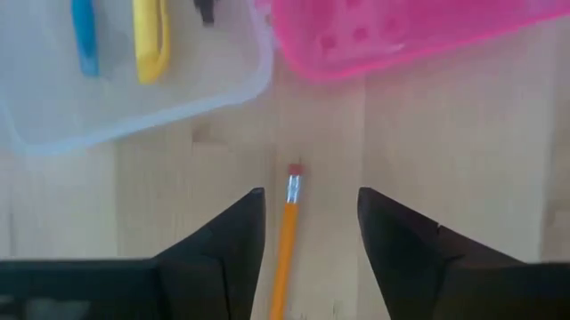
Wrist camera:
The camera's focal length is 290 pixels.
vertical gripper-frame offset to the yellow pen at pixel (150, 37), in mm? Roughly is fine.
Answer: up: 62 millimetres
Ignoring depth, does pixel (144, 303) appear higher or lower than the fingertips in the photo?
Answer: lower
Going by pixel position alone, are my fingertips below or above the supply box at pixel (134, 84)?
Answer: below
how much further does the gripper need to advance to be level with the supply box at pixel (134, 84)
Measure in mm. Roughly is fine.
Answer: 65 millimetres
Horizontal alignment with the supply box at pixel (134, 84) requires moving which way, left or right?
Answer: left
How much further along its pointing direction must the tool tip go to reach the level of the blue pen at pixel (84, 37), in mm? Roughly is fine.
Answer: 69 millimetres
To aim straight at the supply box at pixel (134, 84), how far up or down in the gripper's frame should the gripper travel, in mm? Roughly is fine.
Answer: up: 39 millimetres
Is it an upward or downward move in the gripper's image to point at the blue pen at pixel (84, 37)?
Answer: up
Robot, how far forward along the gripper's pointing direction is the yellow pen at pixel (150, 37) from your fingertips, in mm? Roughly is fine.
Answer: 58 millimetres
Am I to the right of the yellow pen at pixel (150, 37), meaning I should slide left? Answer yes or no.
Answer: yes
